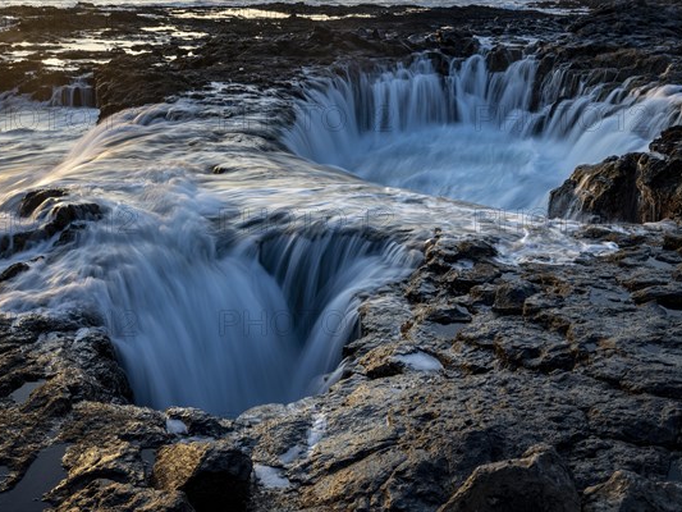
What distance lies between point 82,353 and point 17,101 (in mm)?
16434

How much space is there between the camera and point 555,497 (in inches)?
128

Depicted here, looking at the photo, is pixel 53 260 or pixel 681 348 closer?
pixel 681 348

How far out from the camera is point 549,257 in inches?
295

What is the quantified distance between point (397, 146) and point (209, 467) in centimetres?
1341

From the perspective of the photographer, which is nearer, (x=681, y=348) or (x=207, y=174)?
(x=681, y=348)

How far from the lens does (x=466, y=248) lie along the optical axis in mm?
7554

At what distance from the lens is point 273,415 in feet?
17.2

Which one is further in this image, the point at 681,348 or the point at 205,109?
the point at 205,109

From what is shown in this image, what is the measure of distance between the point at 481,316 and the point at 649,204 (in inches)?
156

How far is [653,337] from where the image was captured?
221 inches

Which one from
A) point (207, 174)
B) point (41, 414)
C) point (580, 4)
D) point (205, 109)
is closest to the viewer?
point (41, 414)

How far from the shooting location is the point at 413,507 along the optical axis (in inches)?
152

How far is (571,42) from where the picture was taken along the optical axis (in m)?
19.3

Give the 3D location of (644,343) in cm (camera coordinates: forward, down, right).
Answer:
(551, 60, 209)

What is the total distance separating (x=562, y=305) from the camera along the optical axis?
6.24m

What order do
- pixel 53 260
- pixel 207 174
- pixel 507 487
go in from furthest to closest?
1. pixel 207 174
2. pixel 53 260
3. pixel 507 487

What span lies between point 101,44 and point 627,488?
1027 inches

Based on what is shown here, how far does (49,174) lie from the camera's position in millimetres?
13035

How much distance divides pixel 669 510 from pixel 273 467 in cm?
219

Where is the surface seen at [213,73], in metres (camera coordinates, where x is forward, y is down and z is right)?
(17.04, -3.88, -2.72)

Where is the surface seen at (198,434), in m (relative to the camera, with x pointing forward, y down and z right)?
(4.97, 1.11, -0.88)

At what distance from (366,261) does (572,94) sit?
33.7 feet
